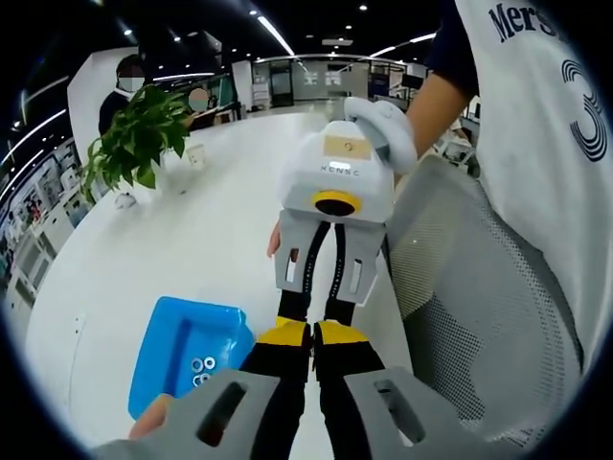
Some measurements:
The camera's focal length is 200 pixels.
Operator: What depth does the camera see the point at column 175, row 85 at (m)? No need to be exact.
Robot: ~3.70 metres
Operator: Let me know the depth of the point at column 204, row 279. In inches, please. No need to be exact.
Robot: ~11 inches
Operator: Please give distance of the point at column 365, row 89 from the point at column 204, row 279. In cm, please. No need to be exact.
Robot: ~620 centimetres
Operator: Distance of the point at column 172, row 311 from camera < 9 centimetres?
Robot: nope
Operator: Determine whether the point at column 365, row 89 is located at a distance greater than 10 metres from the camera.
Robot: nope
